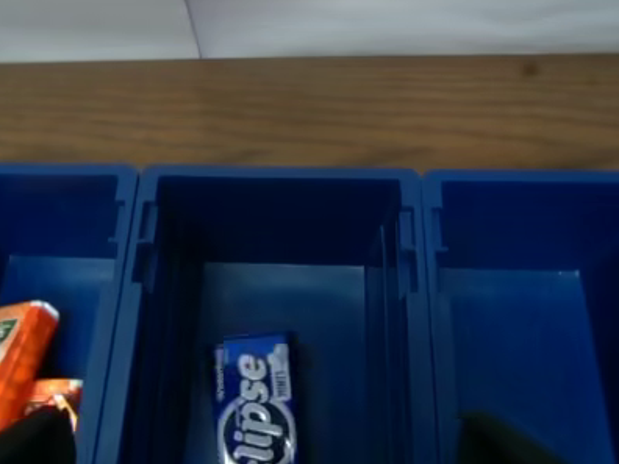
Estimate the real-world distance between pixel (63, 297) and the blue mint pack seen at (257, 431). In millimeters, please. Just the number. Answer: 121
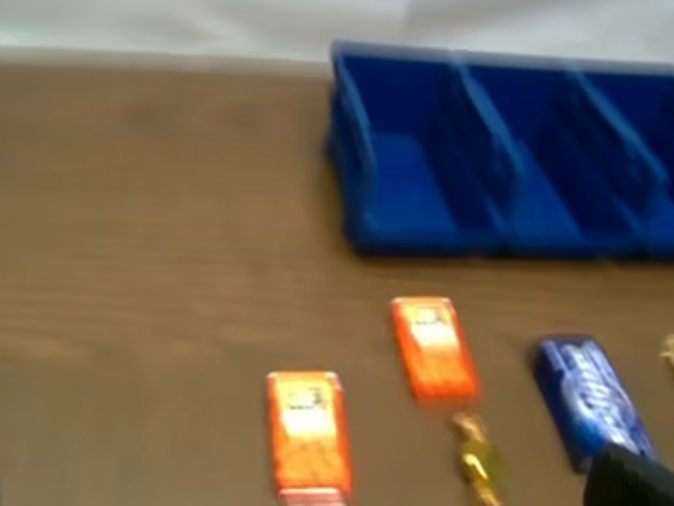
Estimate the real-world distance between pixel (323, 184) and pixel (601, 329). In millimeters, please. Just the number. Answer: 221
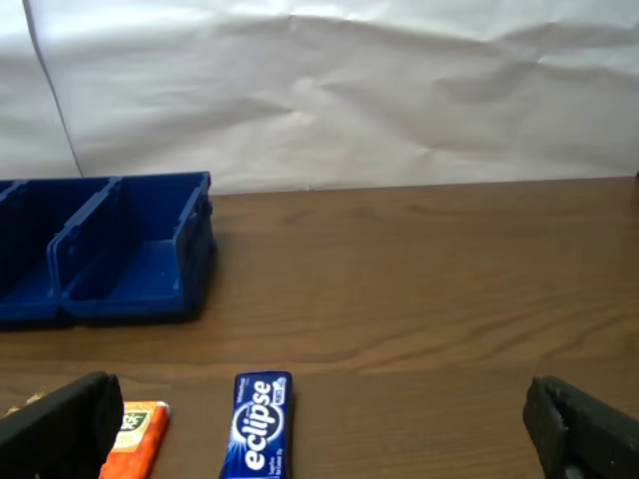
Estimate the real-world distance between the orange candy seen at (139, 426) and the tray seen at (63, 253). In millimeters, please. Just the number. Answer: 163
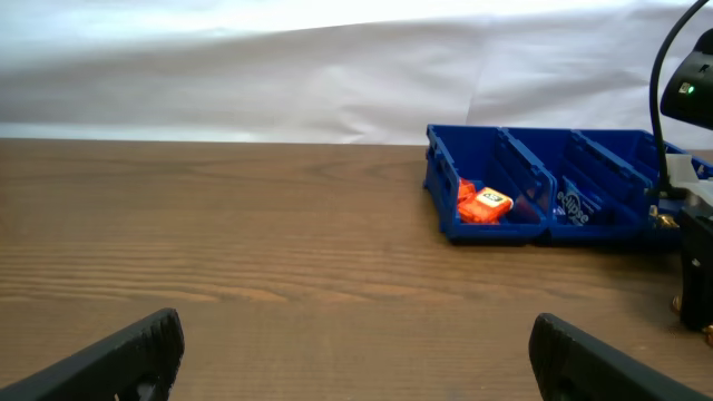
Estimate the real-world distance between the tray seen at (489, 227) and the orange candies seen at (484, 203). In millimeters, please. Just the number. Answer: 39
